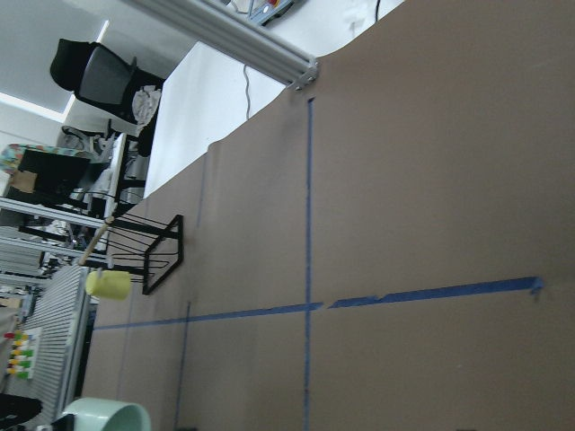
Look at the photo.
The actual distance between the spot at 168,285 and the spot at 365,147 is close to 65.6 cm.
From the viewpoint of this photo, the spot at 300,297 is 59.7 cm away.
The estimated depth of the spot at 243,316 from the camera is 70.6 cm.
